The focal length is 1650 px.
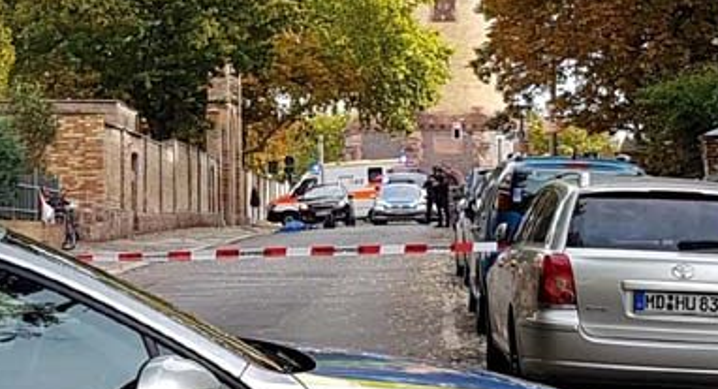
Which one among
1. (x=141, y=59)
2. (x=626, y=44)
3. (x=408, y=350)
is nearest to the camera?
(x=408, y=350)

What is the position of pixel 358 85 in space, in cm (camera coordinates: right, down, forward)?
(-3, -389, 5866)

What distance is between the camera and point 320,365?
4843mm

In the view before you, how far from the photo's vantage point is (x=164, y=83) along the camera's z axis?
4731cm

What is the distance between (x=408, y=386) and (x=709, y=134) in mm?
21676

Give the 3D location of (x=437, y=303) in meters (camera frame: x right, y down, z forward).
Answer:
(0.89, 1.25, 19.04)

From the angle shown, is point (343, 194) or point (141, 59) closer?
point (141, 59)

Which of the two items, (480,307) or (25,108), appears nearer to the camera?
(480,307)

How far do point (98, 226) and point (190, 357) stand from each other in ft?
106

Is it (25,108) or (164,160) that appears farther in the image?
(164,160)

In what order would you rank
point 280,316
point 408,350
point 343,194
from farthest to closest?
point 343,194 → point 280,316 → point 408,350

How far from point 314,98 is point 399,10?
4518 mm

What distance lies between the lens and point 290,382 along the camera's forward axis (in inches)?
173

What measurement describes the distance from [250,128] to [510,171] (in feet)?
157

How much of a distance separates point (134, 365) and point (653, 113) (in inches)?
1022

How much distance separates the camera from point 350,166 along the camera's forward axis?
3022 inches

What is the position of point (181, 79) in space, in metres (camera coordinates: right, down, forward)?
(-5.07, -3.27, 46.80)

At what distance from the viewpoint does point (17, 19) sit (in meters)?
45.7

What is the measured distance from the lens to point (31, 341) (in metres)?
4.22

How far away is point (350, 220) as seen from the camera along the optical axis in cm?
5630

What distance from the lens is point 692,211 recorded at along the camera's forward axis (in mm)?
9877

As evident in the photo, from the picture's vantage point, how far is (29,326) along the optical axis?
13.9ft

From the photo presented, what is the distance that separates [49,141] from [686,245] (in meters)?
24.8
